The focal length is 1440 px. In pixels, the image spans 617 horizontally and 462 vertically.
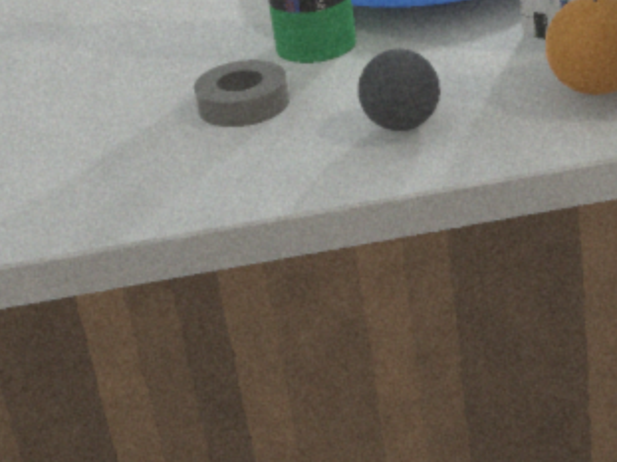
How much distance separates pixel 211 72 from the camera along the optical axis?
1.009 m

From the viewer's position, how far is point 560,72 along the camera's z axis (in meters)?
0.928

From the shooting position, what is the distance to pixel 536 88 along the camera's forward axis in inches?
38.00

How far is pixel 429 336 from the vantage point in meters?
1.775

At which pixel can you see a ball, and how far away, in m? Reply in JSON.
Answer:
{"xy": [399, 90], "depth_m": 0.905}

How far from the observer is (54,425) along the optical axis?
1783 mm

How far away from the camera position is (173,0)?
117.5 cm
